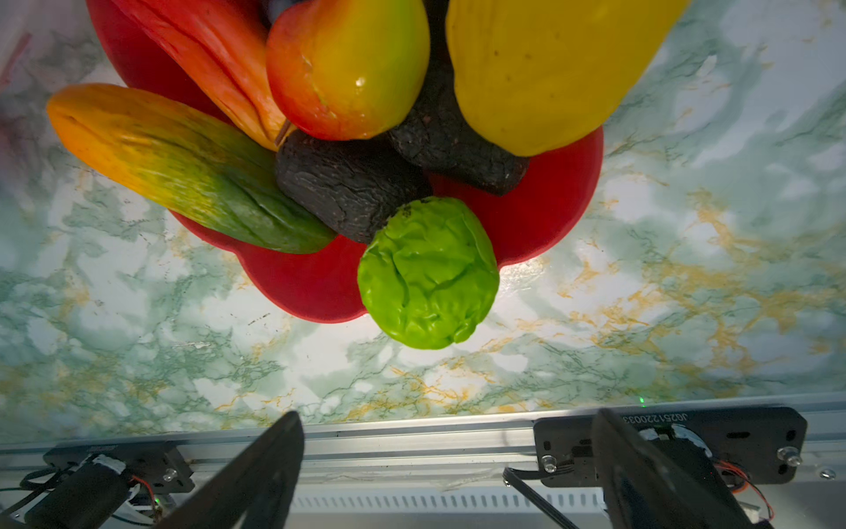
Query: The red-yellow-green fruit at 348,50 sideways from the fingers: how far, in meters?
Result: left: 0.031m
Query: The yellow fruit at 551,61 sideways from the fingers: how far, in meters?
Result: right: 0.032m
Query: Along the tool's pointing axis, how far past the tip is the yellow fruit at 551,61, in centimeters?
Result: 4.1cm
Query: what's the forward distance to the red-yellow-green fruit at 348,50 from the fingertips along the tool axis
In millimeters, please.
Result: 54mm
